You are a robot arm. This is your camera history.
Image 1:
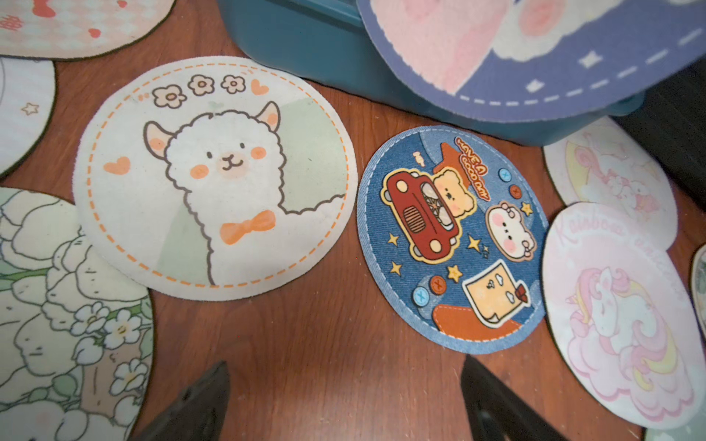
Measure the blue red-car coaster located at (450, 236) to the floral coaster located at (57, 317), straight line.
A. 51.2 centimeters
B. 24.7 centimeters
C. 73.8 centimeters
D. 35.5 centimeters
B. 24.7 centimeters

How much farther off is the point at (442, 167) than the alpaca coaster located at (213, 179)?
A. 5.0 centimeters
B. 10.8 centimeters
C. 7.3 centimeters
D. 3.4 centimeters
A. 5.0 centimeters

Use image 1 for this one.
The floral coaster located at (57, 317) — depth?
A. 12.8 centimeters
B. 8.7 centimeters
A. 12.8 centimeters

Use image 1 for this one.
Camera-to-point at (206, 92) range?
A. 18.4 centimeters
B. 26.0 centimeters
A. 18.4 centimeters

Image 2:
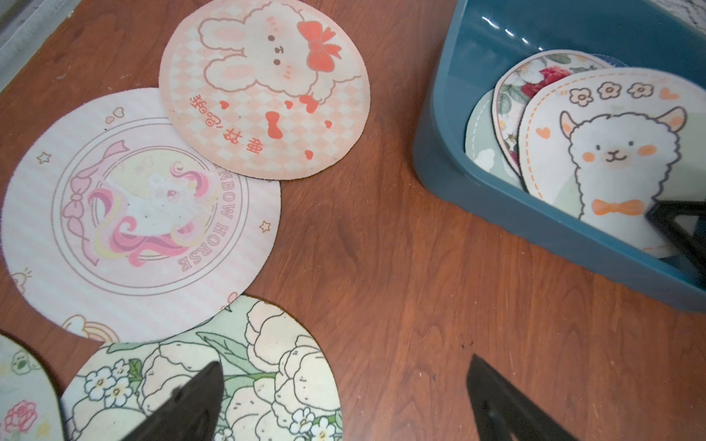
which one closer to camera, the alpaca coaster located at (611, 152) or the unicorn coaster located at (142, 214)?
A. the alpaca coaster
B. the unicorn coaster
B. the unicorn coaster

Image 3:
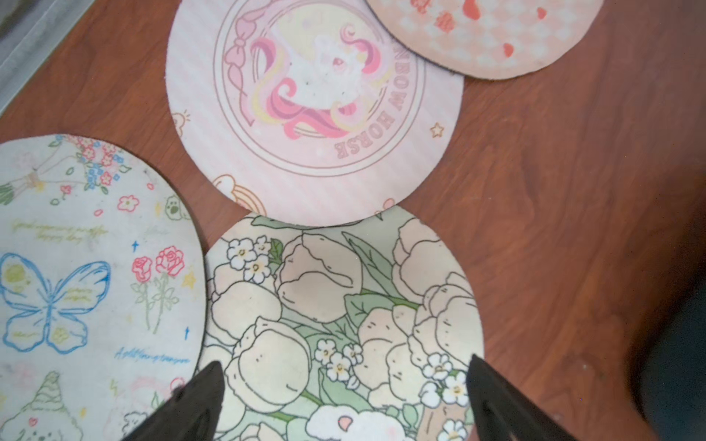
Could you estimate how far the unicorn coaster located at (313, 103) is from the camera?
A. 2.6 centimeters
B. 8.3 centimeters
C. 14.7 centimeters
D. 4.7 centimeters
C. 14.7 centimeters

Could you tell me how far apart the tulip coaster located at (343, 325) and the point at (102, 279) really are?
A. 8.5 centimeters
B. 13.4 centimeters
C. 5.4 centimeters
B. 13.4 centimeters

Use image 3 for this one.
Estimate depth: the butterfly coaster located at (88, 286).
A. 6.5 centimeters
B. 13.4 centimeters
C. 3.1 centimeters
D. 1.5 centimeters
B. 13.4 centimeters

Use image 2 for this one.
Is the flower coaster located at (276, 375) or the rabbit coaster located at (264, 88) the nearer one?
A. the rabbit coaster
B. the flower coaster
B. the flower coaster

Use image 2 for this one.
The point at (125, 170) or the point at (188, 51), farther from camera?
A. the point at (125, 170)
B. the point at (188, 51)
B. the point at (188, 51)

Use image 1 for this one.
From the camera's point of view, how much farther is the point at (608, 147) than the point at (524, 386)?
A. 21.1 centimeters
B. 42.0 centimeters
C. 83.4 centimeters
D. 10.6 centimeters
D. 10.6 centimeters

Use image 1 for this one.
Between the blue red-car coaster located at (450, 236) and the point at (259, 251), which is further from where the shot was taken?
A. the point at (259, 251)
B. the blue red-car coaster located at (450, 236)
B. the blue red-car coaster located at (450, 236)

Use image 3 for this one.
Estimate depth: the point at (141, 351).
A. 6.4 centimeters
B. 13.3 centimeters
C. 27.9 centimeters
B. 13.3 centimeters

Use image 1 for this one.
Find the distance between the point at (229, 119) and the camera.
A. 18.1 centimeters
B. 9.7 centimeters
A. 18.1 centimeters

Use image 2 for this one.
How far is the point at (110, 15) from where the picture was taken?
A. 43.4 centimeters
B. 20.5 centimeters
B. 20.5 centimeters

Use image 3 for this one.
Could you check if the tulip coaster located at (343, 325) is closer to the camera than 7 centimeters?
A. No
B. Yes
A. No

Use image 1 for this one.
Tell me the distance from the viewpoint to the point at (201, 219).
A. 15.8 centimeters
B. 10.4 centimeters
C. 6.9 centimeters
A. 15.8 centimeters

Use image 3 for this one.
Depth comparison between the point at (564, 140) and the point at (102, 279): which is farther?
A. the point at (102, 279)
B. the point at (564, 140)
B. the point at (564, 140)

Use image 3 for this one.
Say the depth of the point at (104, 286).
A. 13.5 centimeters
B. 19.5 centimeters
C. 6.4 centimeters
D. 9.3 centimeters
A. 13.5 centimeters

